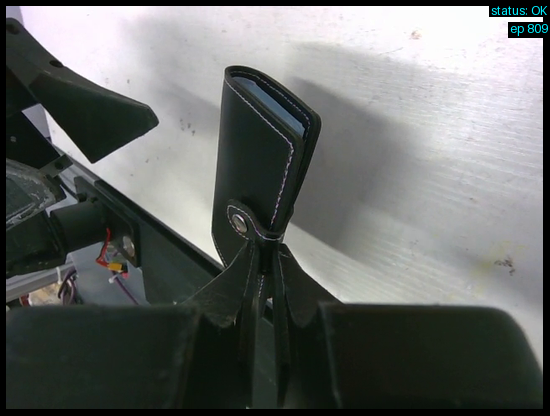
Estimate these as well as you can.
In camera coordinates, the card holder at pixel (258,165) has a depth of 13 centimetres.
